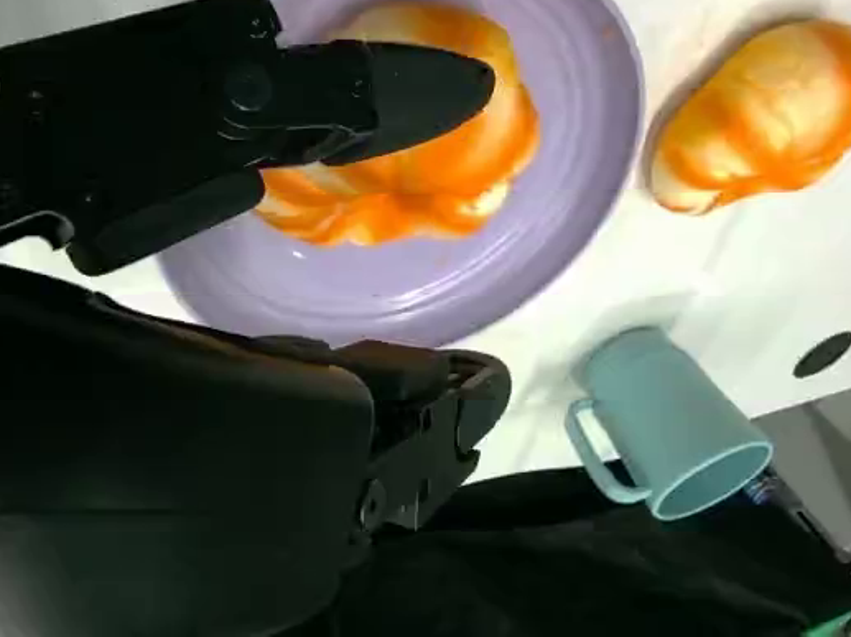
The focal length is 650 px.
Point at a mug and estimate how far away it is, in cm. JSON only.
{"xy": [690, 448], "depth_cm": 36.2}
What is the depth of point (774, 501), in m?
0.897
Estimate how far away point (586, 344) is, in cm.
41.2
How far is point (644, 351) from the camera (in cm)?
40.8
